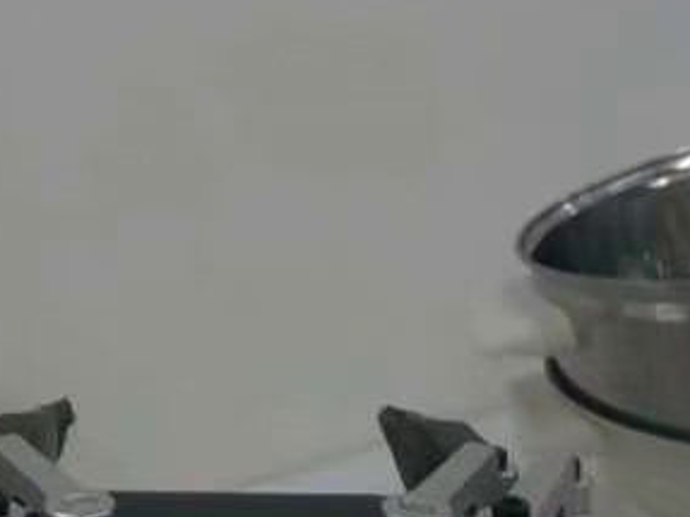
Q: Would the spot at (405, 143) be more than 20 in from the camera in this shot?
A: yep
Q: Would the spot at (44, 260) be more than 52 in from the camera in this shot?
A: nope
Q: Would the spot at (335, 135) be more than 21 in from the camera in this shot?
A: yep
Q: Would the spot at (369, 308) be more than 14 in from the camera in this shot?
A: yep
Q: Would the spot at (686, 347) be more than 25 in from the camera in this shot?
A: nope
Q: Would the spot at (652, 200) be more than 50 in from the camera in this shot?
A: nope
